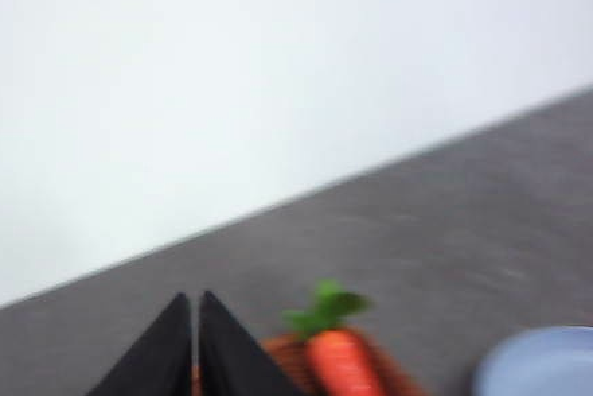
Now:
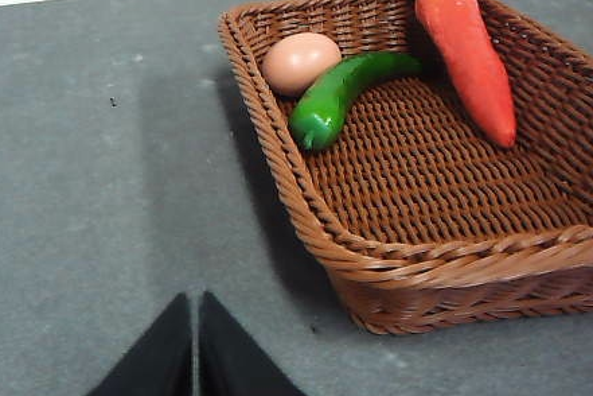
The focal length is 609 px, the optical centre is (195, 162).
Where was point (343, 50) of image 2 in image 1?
hidden
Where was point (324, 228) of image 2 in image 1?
out of view
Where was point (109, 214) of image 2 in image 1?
out of view
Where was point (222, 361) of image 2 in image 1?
on the gripper
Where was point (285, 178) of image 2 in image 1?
out of view
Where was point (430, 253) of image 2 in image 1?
out of view
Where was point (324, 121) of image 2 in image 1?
out of view
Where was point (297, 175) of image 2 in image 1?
out of view
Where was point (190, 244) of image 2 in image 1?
out of view
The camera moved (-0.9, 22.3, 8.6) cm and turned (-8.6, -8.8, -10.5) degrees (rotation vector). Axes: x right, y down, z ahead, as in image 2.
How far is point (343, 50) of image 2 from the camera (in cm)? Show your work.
Match in image 1: hidden, so can't triangulate
Depth by eye ≈ 46.1 cm
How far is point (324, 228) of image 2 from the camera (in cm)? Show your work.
Match in image 1: out of view, so can't triangulate
Depth by eye ≈ 23.0 cm
